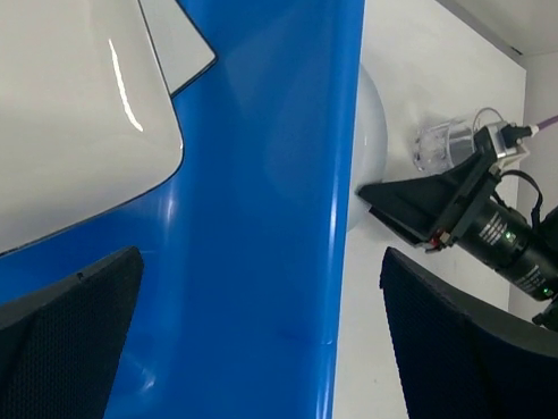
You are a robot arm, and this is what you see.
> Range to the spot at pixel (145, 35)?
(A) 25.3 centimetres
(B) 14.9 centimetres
(A)
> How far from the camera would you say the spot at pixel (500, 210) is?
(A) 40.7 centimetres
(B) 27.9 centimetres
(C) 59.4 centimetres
(A)
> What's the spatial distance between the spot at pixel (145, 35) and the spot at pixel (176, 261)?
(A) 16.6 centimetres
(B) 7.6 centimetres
(A)
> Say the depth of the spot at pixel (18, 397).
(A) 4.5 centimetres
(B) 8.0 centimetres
(B)
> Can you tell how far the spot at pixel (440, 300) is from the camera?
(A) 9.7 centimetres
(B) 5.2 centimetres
(A)
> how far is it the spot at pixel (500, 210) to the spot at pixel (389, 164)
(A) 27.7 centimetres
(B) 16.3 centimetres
(B)
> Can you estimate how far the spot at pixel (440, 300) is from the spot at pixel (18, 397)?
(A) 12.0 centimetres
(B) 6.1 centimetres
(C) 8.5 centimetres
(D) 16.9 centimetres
(C)
